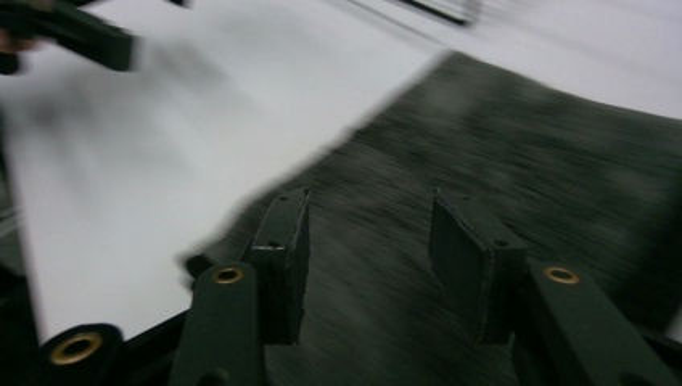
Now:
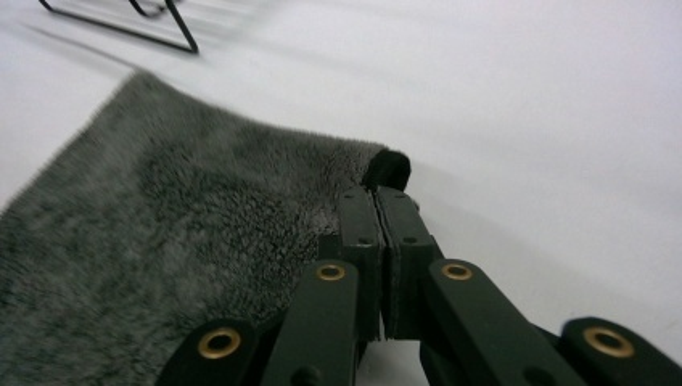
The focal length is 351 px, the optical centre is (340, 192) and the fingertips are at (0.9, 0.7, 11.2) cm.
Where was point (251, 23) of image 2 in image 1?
[518, 6]
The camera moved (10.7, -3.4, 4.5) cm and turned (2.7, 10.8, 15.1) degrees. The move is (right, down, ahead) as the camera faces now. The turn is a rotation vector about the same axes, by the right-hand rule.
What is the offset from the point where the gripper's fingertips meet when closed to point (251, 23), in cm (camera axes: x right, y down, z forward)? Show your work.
Same point in image 1: (518, 6)
Lens distortion: small
Without the rotation = (518, 6) rotated by (-2.7, -10.8, -15.1) degrees = (392, 9)
Disparity in x = 392 − 251 = 141 px
Pixels from centre = 392 − 340 = 52 px
Depth = (focal length × move right − pixels from centre × move ahead) / disparity = (351 × 10.7 − 52 × 4.5) / 141 = (3755.7 − 234) / 141 = 3521.7 / 141 = 25.0 cm
Right of the camera ≈ -6.4 cm
Down from the camera ≈ -12.2 cm
From the fingertips = (right, down, depth) − fingertips = (-6.4, -12.2, 25.0) − (0.9, 0.7, 11.2) = (-7.3, -12.9, 13.8) cm
Would the fingertips close on that exact spot? no
